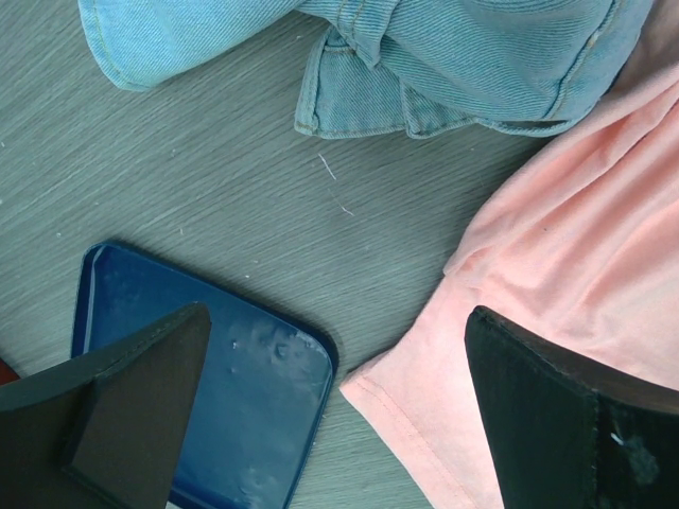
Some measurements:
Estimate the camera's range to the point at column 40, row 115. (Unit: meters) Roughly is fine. Approximately 0.30 meters.
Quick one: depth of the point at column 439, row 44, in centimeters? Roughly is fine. Estimated at 15 centimeters.
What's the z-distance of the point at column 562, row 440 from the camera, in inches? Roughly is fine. That's 3 inches.
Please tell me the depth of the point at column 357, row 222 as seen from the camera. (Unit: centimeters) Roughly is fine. Maybe 25 centimeters.
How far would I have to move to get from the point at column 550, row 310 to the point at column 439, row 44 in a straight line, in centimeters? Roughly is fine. They're about 14 centimeters apart.
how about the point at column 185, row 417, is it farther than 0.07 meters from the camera yes
